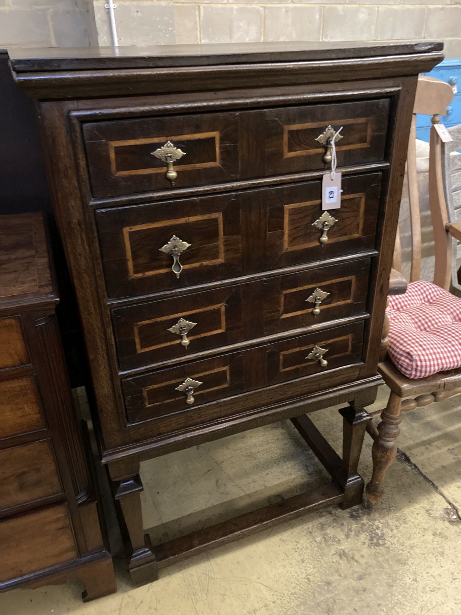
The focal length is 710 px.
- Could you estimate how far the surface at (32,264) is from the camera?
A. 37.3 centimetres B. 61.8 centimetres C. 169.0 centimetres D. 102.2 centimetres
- C
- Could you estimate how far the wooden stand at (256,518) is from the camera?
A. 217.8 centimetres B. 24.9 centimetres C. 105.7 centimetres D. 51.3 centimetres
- A
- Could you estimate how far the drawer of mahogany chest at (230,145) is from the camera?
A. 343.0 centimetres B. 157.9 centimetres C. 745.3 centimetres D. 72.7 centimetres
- B
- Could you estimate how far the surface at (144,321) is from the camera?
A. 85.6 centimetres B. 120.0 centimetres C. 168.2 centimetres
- C
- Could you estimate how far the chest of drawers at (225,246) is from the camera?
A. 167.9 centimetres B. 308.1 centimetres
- A
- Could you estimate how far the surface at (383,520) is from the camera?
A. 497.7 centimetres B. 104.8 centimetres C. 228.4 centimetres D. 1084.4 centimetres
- C
